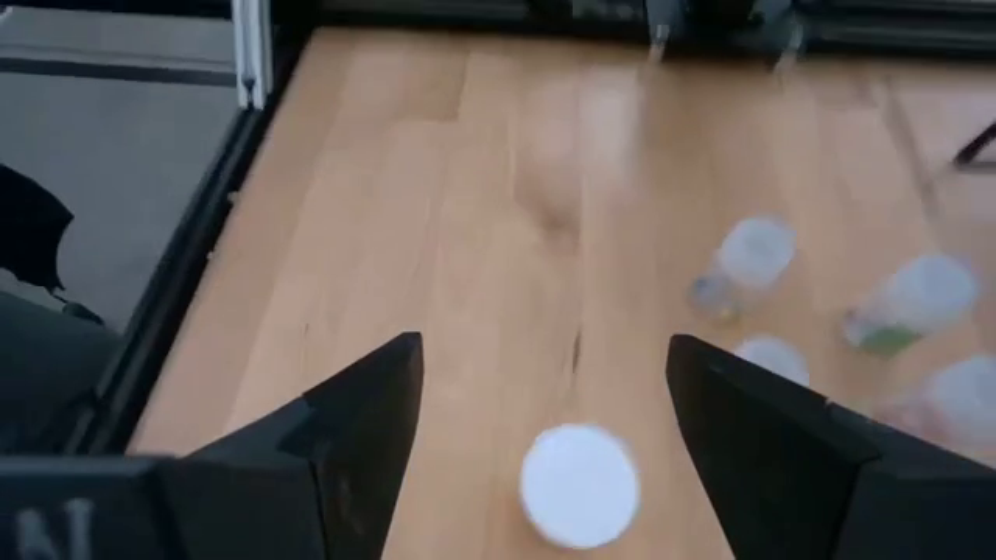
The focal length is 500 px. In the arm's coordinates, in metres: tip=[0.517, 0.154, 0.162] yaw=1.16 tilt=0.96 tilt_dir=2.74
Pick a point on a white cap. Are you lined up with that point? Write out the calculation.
White cap: pixel (578, 486)
Spot straight below the gripper: (525, 473)
Offset right in the image ~ 0.019 m
Offset up in the image ~ -0.005 m
Image right, in the arm's axes = (cos(yaw), sin(yaw)) = (cos(1.16), sin(1.16)) = (0.399, 0.917)
Image up, in the arm's axes = (-sin(yaw), cos(yaw)) = (-0.917, 0.399)
Move = offset right * image right + offset up * image up = 0.019 * (0.399, 0.917) + (-0.005) * (-0.917, 0.399) = (0.012, 0.015) m
Goal = tip + move = (0.517, 0.154) + (0.012, 0.015) = (0.529, 0.169) m
Length of the move = sqrt(0.012**2 + 0.015**2) = 0.019 m
Lined up (within 0.02 m)? 0.019 < 0.02, so yes
